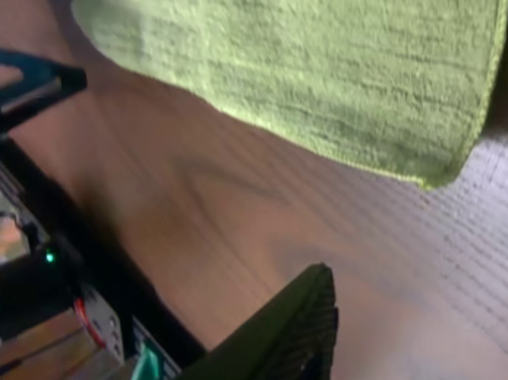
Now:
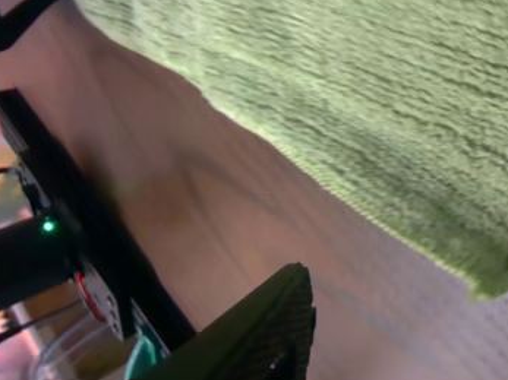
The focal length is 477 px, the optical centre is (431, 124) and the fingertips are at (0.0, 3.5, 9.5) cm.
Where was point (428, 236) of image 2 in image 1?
[391, 164]
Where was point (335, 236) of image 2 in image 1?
[324, 203]
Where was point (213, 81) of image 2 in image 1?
[217, 86]
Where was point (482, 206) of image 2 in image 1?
[428, 139]
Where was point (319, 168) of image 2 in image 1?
[308, 138]
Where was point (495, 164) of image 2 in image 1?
[434, 108]
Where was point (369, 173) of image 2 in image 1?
[347, 134]
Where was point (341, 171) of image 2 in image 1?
[326, 136]
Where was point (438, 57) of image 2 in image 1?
[390, 40]
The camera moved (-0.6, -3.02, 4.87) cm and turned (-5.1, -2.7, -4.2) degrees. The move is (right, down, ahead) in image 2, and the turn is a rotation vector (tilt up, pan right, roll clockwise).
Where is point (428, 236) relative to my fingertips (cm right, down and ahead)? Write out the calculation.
Match in image 1: (391, 164)
Lens distortion: small
Without the rotation = (391, 164) rotated by (5.1, 2.7, 4.2) degrees = (412, 119)
Shift in y = 119 − 236 = -117 px
Pixels from centre = 119 − 124 = -5 px
Depth = (focal length × move down − pixels from centre × move ahead) / shift = (477 × (-3.02) − (-5) × 4.87) / (-117) = (-1440.54 − (-24.35)) / (-117) = -1416.19 / (-117) = 12.1 cm
Right of the camera = (x − centre x) × depth / focal length = (428 − 431) × 12.1 / 477 = -0.1 cm
Down from the camera = (y − centre y) × depth / focal length = (236 − 124) × 12.1 / 477 = 2.8 cm
From the fingertips = (right, down, depth) − fingertips = (-0.1, 2.8, 12.1) − (0.0, 3.5, 9.5) = (-0.1, -0.7, 2.6) cm
Between the fingers? no
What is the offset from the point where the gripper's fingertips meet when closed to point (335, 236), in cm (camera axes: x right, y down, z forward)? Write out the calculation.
Match in image 1: (324, 203)
Lens distortion: small
Without the rotation = (324, 203) rotated by (5.1, 2.7, 4.2) degrees = (344, 152)
Shift in y = 152 − 236 = -84 px
Pixels from centre = 152 − 124 = 28 px
Depth = (focal length × move down − pixels from centre × move ahead) / shift = (477 × (-3.02) − 28 × 4.87) / (-84) = (-1440.54 − 136.36) / (-84) = -1576.9 / (-84) = 18.8 cm
Right of the camera = (x − centre x) × depth / focal length = (335 − 431) × 18.8 / 477 = -3.8 cm
Down from the camera = (y − centre y) × depth / focal length = (236 − 124) × 18.8 / 477 = 4.4 cm
From the fingertips = (right, down, depth) − fingertips = (-3.8, 4.4, 18.8) − (0.0, 3.5, 9.5) = (-3.8, 0.9, 9.3) cm
Between the fingers? no
